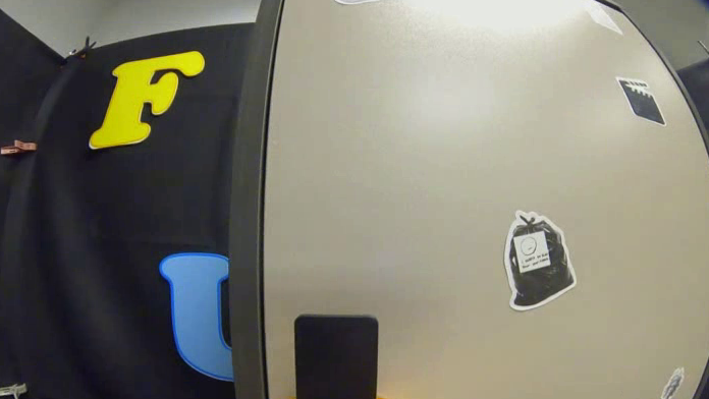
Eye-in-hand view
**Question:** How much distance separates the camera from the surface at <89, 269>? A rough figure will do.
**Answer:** Depth: 502mm.

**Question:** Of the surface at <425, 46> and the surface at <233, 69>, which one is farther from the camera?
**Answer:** The surface at <233, 69>, I'd say.

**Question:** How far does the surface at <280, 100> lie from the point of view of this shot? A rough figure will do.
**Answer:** Depth: 166mm.

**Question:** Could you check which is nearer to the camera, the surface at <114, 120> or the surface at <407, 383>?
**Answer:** The surface at <407, 383>, by the look of it.

